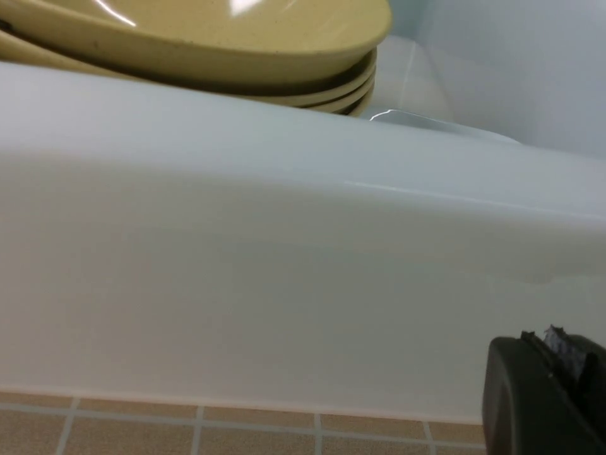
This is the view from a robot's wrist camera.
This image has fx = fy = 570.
- From the camera's point of view, how much farther is the surface at (493, 109) than the surface at (274, 343) in cm? No need to be exact. Tell me briefly.
- 21 cm.
- Find the depth of the surface at (182, 339). (in cm) No need to be exact. Tell me briefly.
- About 20 cm.
- what depth is the surface at (540, 410) at
(in cm) No need to be exact. Tell me briefly.
- Looks like 9 cm.
- From the camera's point of view, is the surface at (148, 303) or the surface at (558, 103) farther away? Tell me briefly.
- Looks like the surface at (558, 103).
- Any idea how far the surface at (148, 303) is from the surface at (540, 410) in cm? No need to be exact. Tell me briefly.
- ~13 cm
- The surface at (180, 385) is less than 50 cm from camera, true? True or false?
- true
- Find the distance between the surface at (558, 103) and the surface at (180, 385). (in cm) No need to be exact. Tell me briefly.
- That's roughly 26 cm.
